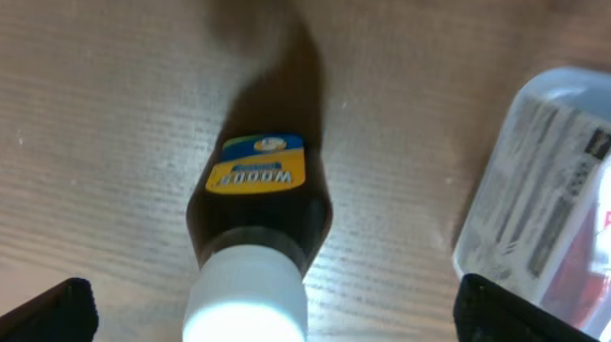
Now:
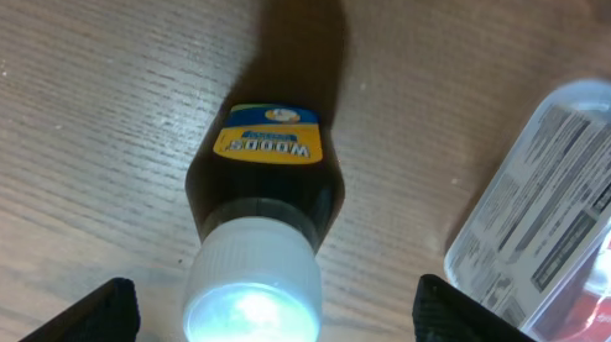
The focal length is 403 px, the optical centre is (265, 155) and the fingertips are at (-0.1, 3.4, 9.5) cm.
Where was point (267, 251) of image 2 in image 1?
[252, 276]
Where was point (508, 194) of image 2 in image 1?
[499, 187]
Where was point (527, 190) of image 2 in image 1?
[514, 182]
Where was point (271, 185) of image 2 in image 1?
[258, 213]
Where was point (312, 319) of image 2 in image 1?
[299, 333]
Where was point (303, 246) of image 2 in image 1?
[288, 267]
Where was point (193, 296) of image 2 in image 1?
[188, 322]
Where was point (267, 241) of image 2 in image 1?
[252, 266]
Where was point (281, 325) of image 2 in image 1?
[269, 340]
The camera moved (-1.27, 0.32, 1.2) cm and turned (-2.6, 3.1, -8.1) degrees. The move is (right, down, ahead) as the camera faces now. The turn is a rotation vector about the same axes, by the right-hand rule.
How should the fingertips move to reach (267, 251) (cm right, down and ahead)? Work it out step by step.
In image 1: (252, 276)
Lens distortion: small
Corrected for the turn = (252, 276) rotated by (2.6, -3.1, 8.1) degrees = (215, 252)
Shift in x = 215 − 267 = -52 px
Pixels from centre = 215 − 265 = -50 px
Depth = (focal length × move right − pixels from centre × move ahead) / shift = (403 × (-1.27) − (-50) × 1.2) / (-52) = (-511.81 − (-60)) / (-52) = -451.81 / (-52) = 8.7 cm
Right of the camera = (x − centre x) × depth / focal length = (267 − 265) × 8.7 / 403 = 0.0 cm
Down from the camera = (y − centre y) × depth / focal length = (251 − 155) × 8.7 / 403 = 2.1 cm
Offset = (right, down, depth) − fingertips = (0.0, 2.1, 8.7) − (-0.1, 3.4, 9.5) = (0.1, -1.3, -0.8) cm
Between the fingers? maybe
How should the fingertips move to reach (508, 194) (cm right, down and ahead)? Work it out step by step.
In image 1: (499, 187)
Lens distortion: small
Corrected for the turn = (499, 187) rotated by (2.6, -3.1, 8.1) degrees = (465, 198)
Shift in x = 465 − 508 = -43 px
Pixels from centre = 465 − 265 = 200 px
Depth = (focal length × move right − pixels from centre × move ahead) / shift = (403 × (-1.27) − 200 × 1.2) / (-43) = (-511.81 − 240) / (-43) = -751.81 / (-43) = 17.5 cm
Right of the camera = (x − centre x) × depth / focal length = (508 − 265) × 17.5 / 403 = 10.6 cm
Down from the camera = (y − centre y) × depth / focal length = (194 − 155) × 17.5 / 403 = 1.7 cm
Offset = (right, down, depth) − fingertips = (10.6, 1.7, 17.5) − (-0.1, 3.4, 9.5) = (10.7, -1.7, 8.0) cm
Between the fingers? no
